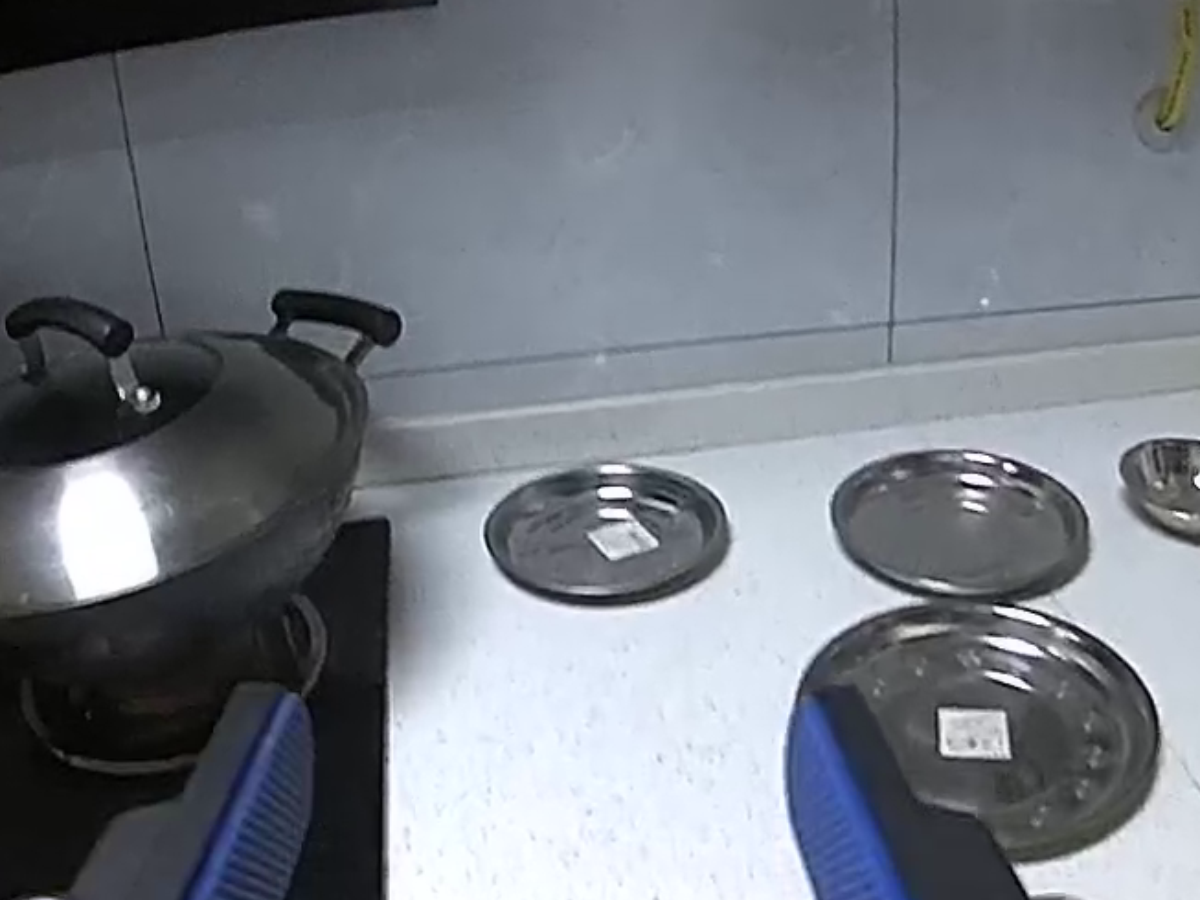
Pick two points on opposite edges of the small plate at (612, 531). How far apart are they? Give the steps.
Physical size ≈ 15.8 cm
Opposite edges: (484, 533), (728, 533)
Size in pixels = 728 - 484 = 244 px
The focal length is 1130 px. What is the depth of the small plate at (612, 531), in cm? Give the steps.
Distance from the camera = focal length × physical size / size in pixels = 1130 × 15.8 / 244 = 73.2 cm
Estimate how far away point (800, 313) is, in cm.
81.0
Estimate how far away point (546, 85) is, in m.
0.724
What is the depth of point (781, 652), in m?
0.610
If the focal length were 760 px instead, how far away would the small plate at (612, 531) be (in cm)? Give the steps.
Distance from the camera = focal length × physical size / size in pixels = 760 × 15.8 / 244 = 49.2 cm
